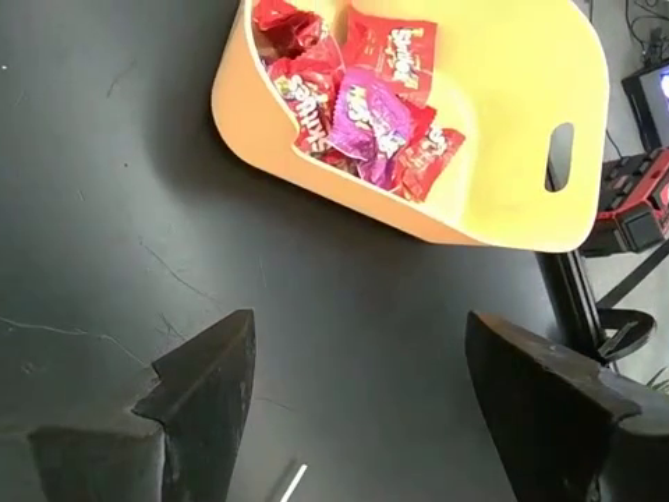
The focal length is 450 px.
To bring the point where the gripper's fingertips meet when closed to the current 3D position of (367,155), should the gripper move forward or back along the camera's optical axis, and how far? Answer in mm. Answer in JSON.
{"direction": "forward", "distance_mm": 194}

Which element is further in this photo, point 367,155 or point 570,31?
point 570,31

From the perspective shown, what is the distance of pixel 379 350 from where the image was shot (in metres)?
0.368

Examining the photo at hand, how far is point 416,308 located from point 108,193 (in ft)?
0.836

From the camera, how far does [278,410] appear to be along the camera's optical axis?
0.317 meters

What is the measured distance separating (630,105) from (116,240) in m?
2.691

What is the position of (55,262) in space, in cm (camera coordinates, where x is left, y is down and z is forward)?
(16.1, 0.7, 25.4)

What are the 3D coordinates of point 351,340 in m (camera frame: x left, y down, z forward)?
(-0.013, 0.070, 0.355)

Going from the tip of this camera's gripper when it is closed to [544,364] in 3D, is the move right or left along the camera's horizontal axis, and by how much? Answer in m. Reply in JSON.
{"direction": "right", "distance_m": 0.029}

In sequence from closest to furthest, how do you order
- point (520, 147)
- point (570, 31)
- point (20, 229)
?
point (20, 229)
point (570, 31)
point (520, 147)

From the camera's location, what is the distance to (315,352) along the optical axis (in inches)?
13.27

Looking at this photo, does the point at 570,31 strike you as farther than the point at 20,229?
Yes

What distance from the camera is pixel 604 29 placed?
2.252 m

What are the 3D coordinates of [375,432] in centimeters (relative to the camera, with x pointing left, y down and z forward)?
(-3.2, 14.4, 35.8)

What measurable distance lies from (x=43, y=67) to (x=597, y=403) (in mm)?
314

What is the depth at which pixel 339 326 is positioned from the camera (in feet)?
1.148

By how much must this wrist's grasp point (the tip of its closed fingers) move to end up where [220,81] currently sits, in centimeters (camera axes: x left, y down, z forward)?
(7.4, -12.0, 15.8)

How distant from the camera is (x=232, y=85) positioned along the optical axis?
0.791 ft

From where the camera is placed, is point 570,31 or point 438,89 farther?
point 438,89

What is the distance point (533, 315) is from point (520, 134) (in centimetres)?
18.8

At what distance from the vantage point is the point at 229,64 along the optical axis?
0.796ft

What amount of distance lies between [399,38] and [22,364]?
336 mm

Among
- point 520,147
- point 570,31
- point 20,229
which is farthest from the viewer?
point 520,147

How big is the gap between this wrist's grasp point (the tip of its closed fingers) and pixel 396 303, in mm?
276

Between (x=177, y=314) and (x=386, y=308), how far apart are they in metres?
0.168

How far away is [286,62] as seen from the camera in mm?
285

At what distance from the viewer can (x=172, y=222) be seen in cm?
29.1
